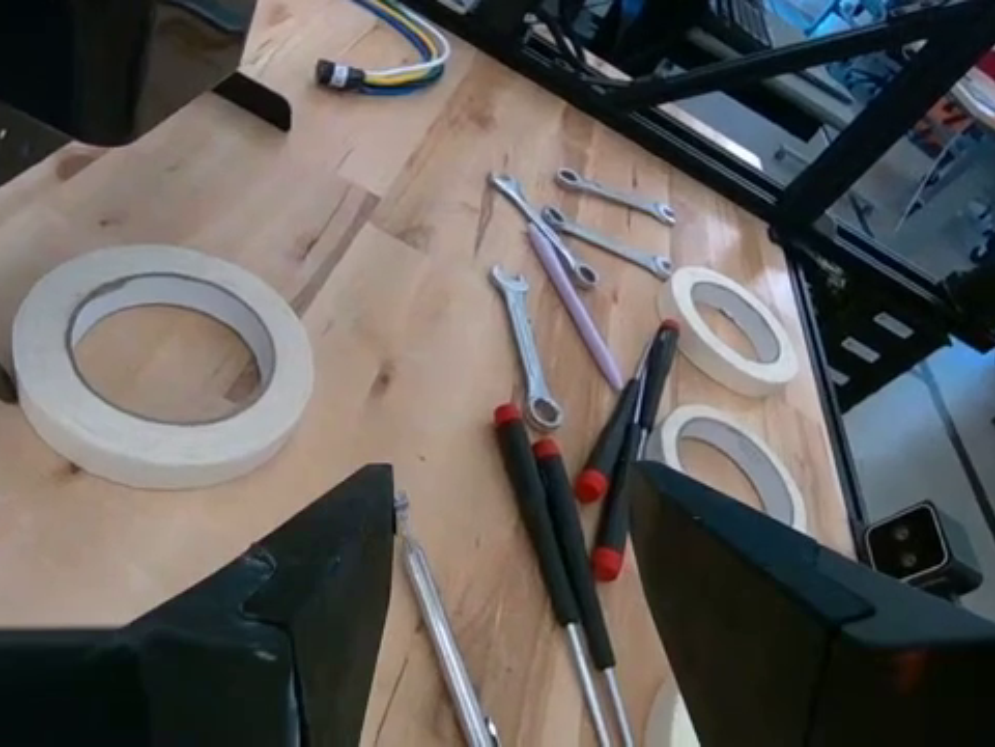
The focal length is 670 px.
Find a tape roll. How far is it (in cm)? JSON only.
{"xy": [133, 449], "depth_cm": 23.9}
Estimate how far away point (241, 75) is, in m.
0.416
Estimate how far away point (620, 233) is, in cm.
54.9
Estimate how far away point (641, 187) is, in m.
0.624
